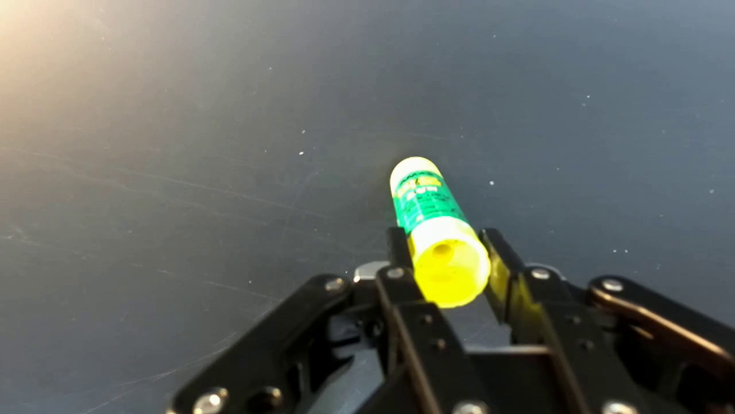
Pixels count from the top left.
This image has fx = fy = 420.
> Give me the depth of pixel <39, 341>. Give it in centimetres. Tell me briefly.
I'd estimate 29.4 cm.
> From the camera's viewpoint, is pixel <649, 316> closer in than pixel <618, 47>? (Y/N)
Y
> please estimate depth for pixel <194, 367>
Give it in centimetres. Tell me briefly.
Its depth is about 30.4 cm.
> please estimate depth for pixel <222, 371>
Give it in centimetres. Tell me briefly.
Roughly 8.7 cm from the viewpoint.
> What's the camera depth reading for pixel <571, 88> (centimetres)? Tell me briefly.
24.8 cm, roughly.
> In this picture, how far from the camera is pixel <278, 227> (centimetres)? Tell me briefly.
27.1 cm or so.
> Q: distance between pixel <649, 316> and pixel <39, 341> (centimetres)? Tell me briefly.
Just about 35.9 cm.
